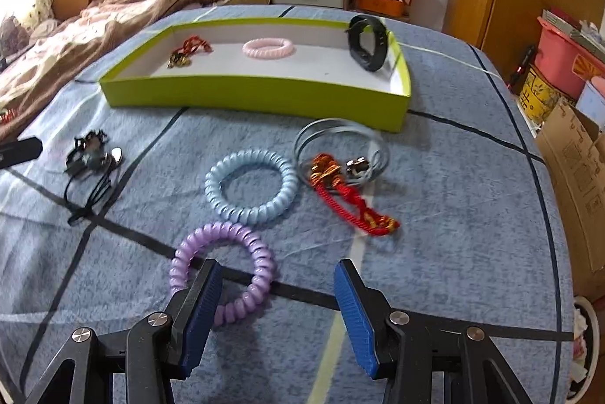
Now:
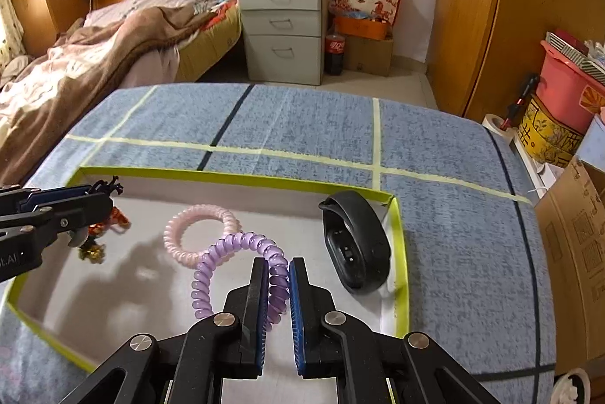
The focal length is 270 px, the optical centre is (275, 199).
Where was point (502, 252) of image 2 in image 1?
[475, 86]
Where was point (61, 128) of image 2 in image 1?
hidden
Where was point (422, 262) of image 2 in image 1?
[414, 72]
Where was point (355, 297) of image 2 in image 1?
[371, 74]
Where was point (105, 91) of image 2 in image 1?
hidden
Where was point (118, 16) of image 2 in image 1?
out of view
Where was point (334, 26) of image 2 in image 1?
[354, 1]
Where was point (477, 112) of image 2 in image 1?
hidden
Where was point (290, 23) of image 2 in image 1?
out of view
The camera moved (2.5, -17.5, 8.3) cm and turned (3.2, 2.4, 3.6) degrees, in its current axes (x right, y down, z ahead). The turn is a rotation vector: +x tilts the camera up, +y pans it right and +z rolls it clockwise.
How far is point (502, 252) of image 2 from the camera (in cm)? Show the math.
Match in image 1: (475, 86)
Lens distortion: too large to triangulate
Estimated depth: about 16.0 cm
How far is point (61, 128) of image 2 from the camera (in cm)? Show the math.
Match in image 1: hidden, so can't triangulate
Estimated depth: about 46.8 cm
